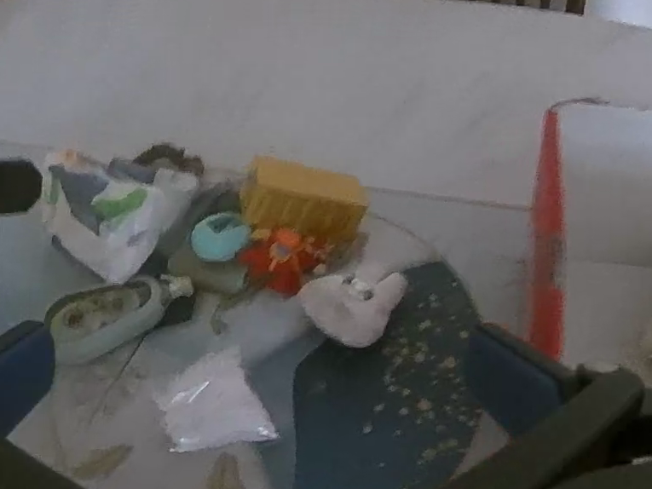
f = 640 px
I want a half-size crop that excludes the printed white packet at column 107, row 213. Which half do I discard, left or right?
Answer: left
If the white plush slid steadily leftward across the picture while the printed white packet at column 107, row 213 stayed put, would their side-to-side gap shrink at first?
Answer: yes
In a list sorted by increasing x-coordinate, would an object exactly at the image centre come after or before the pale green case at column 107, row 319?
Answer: after
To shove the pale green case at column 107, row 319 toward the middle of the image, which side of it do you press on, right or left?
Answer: left
